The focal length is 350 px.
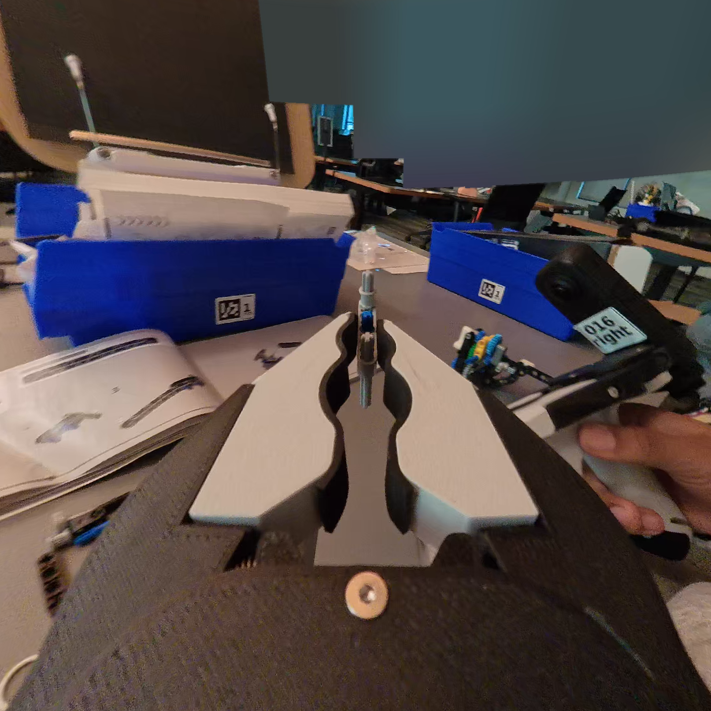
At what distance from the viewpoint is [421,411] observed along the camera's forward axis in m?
0.087

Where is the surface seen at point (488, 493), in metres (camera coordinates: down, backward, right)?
(0.027, -0.067, 0.026)

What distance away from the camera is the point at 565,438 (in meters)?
0.201

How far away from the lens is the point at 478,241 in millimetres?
551

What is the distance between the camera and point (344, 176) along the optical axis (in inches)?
102.16

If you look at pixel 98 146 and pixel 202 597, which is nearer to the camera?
pixel 202 597

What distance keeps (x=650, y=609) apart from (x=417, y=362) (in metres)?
0.069

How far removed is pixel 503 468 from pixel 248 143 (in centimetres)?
53.8

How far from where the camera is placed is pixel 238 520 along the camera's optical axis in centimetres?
6.5

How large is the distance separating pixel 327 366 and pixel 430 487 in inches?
1.85

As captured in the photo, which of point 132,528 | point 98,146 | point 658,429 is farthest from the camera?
point 98,146

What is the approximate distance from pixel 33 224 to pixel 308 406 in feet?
1.539

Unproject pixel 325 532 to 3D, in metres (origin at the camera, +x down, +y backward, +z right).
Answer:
(0.099, -0.200, -0.016)

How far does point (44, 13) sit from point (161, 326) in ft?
1.122

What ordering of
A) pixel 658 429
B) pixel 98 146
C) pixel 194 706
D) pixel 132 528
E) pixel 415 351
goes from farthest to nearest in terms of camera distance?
pixel 98 146
pixel 658 429
pixel 415 351
pixel 132 528
pixel 194 706

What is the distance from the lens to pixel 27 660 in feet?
0.473

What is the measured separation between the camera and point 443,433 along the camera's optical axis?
3.17 inches

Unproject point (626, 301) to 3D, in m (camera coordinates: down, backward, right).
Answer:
(-0.036, -0.226, 0.181)

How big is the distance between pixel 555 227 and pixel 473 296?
250.6cm

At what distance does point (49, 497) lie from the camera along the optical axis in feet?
0.665

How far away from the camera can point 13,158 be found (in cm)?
145.2

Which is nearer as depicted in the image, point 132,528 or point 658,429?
point 132,528

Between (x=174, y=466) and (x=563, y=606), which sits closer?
(x=563, y=606)
